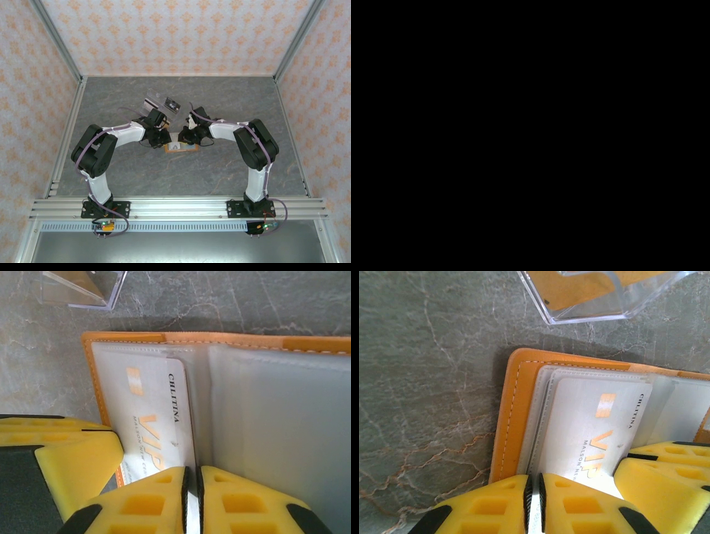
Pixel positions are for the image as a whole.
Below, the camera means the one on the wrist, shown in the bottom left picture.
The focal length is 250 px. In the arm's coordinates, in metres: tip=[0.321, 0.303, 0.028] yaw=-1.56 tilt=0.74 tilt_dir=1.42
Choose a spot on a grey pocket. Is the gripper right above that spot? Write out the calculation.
Grey pocket: at (304, 424)
Where the gripper would land: (194, 477)
Gap right in the picture ≈ 0.035 m
Gap up in the picture ≈ 0.035 m
Picture right, in the arm's axes = (cos(yaw), sin(yaw)) = (cos(-1.56), sin(-1.56)) = (0.011, -1.000)
Picture up, in the arm's axes = (-sin(yaw), cos(yaw)) = (1.000, 0.011)
Move = gap right × picture right + gap up × picture up = 0.035 × (0.011, -1.000) + 0.035 × (1.000, 0.011) = (0.035, -0.035) m
New position = tip + move = (0.321, 0.303) + (0.035, -0.035) = (0.356, 0.268) m
Distance to move = √(0.035² + (-0.035)²) = 0.049 m
Lined up (within 0.02 m)? 0.049 ≥ 0.02, so no
